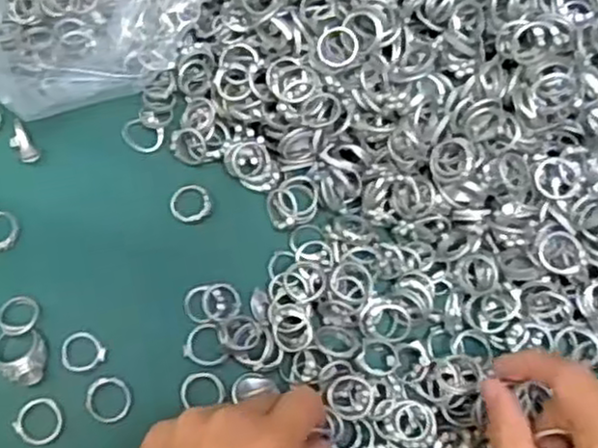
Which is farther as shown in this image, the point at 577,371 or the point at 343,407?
the point at 343,407

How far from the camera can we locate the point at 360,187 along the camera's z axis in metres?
0.394

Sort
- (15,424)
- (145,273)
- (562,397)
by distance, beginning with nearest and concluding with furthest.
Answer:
(562,397) < (15,424) < (145,273)

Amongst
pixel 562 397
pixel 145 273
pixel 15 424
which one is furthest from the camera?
pixel 145 273

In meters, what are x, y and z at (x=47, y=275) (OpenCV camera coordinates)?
(-0.133, 0.027, 0.368)

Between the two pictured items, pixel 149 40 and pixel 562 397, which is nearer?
pixel 562 397

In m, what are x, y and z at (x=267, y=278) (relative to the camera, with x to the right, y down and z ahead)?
(-0.017, 0.029, 0.384)

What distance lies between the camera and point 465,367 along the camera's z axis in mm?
376

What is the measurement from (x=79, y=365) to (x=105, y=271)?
5.1cm

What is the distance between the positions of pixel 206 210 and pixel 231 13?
0.354 ft

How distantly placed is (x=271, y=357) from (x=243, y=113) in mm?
128

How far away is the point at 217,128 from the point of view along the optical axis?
1.288 ft

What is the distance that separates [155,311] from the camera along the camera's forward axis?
0.370m

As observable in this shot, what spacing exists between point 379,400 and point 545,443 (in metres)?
0.078

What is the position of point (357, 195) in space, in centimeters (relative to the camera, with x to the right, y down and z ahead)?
(3.0, -1.6, 39.5)

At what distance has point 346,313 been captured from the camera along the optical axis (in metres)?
0.380

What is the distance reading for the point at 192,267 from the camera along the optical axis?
0.381 m

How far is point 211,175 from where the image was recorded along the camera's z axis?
0.391 meters

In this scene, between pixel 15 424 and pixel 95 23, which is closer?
pixel 15 424

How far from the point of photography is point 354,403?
37.0 centimetres

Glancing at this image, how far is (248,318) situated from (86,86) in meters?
0.146

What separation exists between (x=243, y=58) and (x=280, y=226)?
93mm

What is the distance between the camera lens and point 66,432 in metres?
0.348
